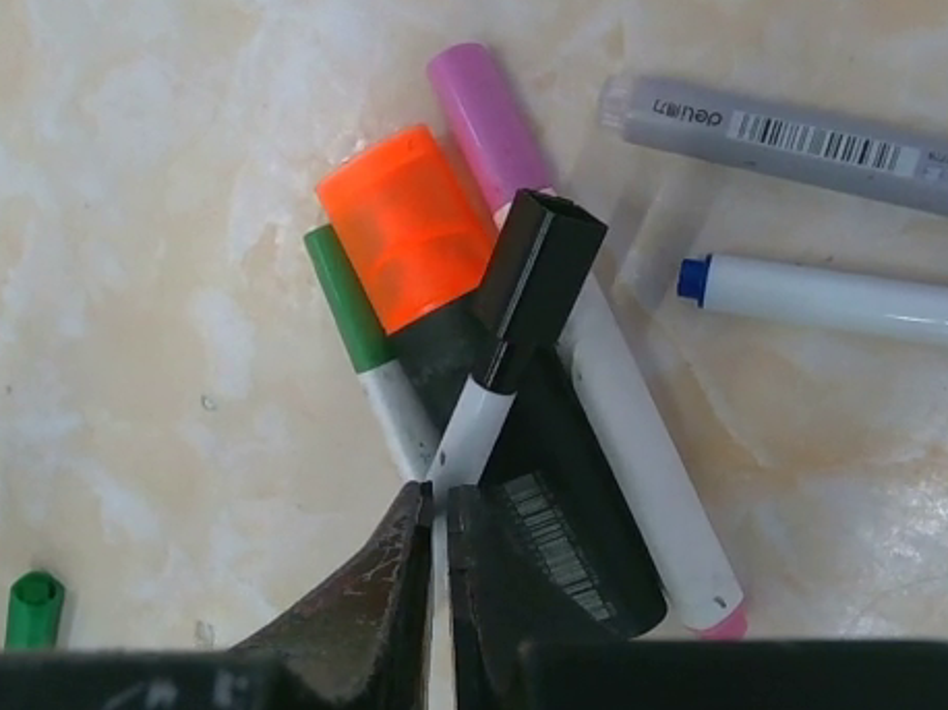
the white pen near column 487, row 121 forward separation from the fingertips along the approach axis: 5 cm.
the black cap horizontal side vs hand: Right.
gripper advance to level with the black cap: 2 cm.
